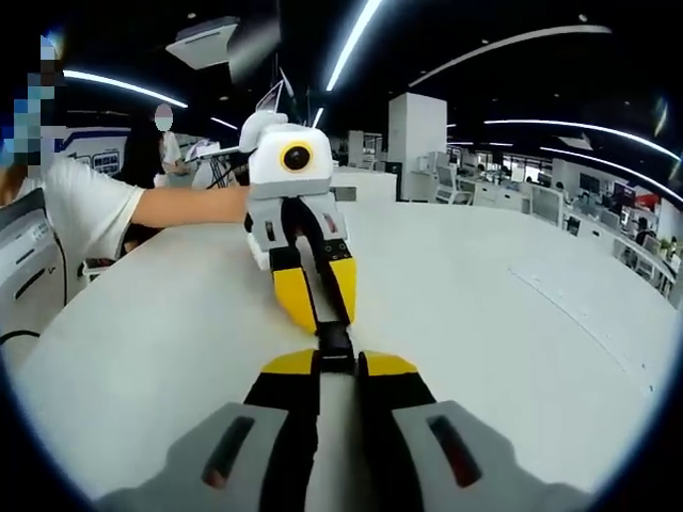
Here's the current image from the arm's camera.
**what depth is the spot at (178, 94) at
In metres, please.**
around 2.832 metres

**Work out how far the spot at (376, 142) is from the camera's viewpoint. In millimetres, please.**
around 5204 millimetres

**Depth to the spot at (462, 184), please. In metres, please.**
around 2.971 metres

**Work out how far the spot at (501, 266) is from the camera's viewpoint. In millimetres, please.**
around 250 millimetres

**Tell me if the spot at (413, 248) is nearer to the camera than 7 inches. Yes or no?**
no

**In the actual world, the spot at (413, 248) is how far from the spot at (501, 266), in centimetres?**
around 13.0 centimetres

